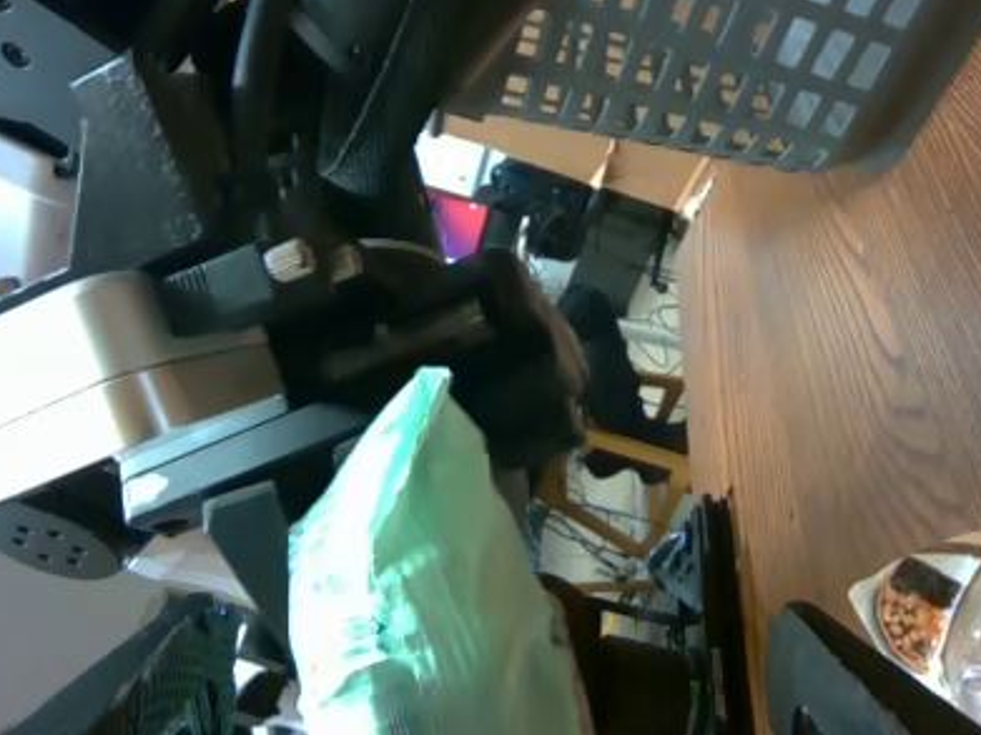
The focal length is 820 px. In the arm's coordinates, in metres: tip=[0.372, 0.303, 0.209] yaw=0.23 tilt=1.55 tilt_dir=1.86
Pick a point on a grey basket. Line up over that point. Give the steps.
Grey basket: at (756, 33)
Spot straight below the gripper: right of the image
Error right in the image ≈ 0.055 m (as if seen from straight overhead; perspective puts the point's pixel left of the landing spot)
Error up in the image ≈ 0.401 m
Image right, in the arm's axes = (cos(yaw), sin(yaw)) = (cos(0.23), sin(0.23)) = (0.974, 0.228)
Image up, in the arm's axes = (-sin(yaw), cos(yaw)) = (-0.228, 0.974)
Move = error right × image right + error up × image up = 0.055 × (0.974, 0.228) + 0.401 × (-0.228, 0.974) = (-0.038, 0.403) m
Goal = tip + move = (0.372, 0.303) + (-0.038, 0.403) = (0.334, 0.706) m
Length of the move = √((-0.038)² + 0.403²) = 0.405 m
Lined up to begin with (within 0.02 m)? 0.405 ≥ 0.02, so no
